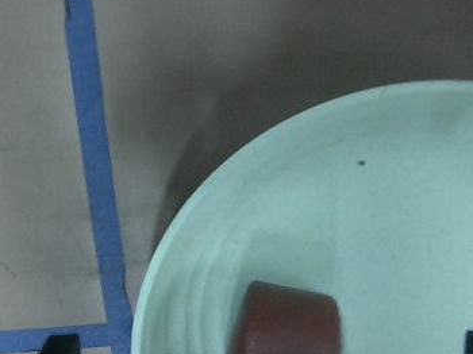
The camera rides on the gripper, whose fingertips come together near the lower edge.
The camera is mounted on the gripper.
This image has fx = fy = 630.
**I'm aiming for the pale green plate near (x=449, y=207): left or right from here?**
right

**How far ahead of your fingertips is the pale green plate, counting only the way the gripper faces (mm)?**
66 mm

**Please tell me how far I should go up or down in the gripper frame to center on the pale green plate. Report lengths in mm.**
20 mm up

